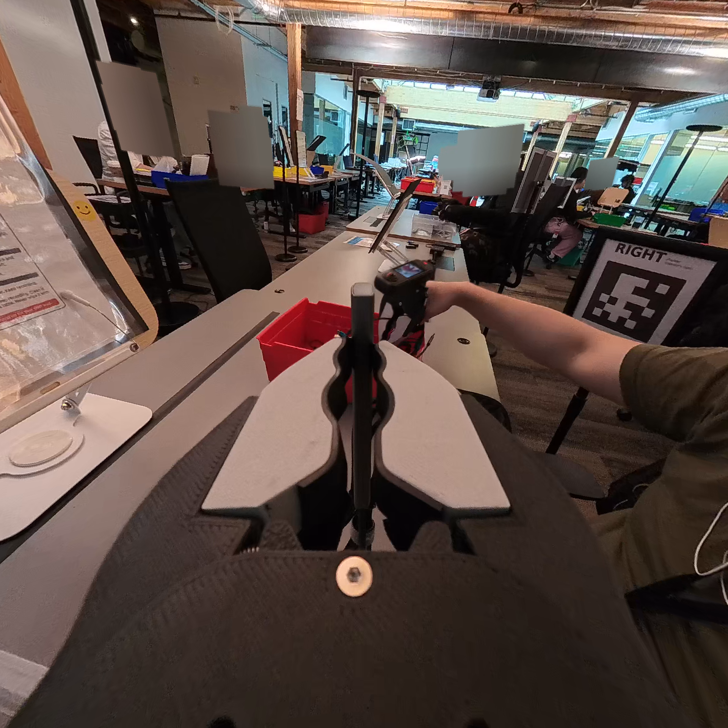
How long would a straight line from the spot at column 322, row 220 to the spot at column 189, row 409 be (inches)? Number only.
191.2
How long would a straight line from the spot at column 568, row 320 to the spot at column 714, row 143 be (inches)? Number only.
284.7
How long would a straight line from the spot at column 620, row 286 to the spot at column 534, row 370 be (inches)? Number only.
59.2
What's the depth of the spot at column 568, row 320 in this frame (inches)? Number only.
20.5
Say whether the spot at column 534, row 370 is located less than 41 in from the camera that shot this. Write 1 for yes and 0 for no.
0
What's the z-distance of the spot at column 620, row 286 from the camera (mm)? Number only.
718
